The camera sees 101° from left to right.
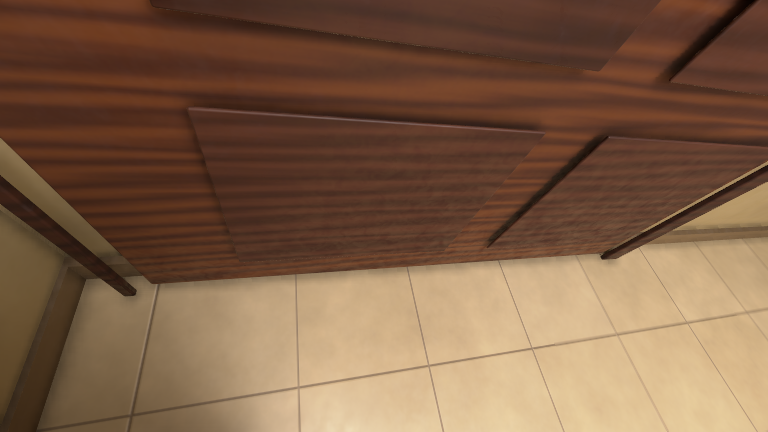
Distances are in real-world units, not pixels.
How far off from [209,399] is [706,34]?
1293 mm

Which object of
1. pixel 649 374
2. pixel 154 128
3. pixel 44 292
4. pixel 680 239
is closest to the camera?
pixel 154 128

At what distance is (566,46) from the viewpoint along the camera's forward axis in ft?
1.499

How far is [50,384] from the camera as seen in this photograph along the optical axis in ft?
2.535

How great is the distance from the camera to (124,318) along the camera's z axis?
0.885 meters

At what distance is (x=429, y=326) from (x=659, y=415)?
2.824 ft

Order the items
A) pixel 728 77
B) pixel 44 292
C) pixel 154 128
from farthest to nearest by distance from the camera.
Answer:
pixel 44 292, pixel 728 77, pixel 154 128

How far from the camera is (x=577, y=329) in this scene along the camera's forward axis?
1.203m

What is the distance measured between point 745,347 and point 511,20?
185.4cm

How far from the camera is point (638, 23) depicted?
17.51 inches

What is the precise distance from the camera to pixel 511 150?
0.642 meters

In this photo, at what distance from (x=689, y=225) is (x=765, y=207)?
33.2 cm

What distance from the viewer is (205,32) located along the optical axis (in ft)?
1.261

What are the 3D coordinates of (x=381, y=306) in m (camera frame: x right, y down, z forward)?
(-0.009, 0.308, 1.074)

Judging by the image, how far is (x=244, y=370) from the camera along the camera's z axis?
2.901 ft

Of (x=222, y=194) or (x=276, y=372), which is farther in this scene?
(x=276, y=372)

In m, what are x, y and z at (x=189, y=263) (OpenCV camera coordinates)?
(-0.536, 0.131, 0.870)

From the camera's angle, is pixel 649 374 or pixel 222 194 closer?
pixel 222 194

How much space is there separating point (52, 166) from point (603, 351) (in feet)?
5.329

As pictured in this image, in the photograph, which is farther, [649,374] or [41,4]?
[649,374]

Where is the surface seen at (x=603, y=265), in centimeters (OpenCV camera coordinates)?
(98.2, 22.1, 141.1)

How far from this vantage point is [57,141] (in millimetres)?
478

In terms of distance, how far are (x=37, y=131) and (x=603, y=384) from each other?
1599mm
